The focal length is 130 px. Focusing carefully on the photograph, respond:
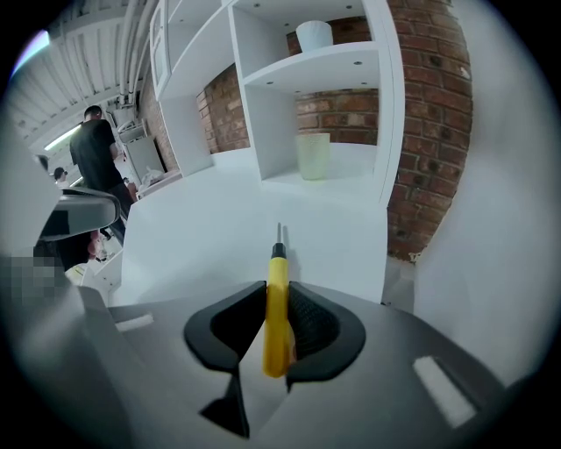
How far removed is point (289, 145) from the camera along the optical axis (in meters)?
0.392

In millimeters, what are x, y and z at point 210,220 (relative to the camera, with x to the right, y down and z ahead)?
(-138, -3, 244)

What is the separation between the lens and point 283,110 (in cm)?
32.0

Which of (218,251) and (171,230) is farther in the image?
(171,230)

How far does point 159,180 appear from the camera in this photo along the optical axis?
42.55 inches

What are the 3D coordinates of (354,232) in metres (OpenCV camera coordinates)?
(0.102, 0.015, 0.169)

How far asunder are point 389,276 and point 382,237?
1.857ft

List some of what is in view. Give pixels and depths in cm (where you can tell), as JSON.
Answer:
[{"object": "pale green cup", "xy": [313, 155], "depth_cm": 25.8}, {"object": "yellow handle", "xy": [276, 306], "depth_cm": 9.9}, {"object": "white cup", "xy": [313, 36]}]

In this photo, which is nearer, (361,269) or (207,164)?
(361,269)

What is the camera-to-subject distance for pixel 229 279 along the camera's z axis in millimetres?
137

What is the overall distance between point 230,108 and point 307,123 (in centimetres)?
49.3

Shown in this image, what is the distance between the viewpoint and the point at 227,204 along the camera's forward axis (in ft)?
0.954

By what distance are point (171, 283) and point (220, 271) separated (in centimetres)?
7.4

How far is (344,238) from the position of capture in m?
0.162

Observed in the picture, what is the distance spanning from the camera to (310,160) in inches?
10.54

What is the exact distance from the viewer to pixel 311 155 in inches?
10.21

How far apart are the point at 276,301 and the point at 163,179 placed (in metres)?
1.666

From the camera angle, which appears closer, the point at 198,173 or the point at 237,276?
the point at 237,276
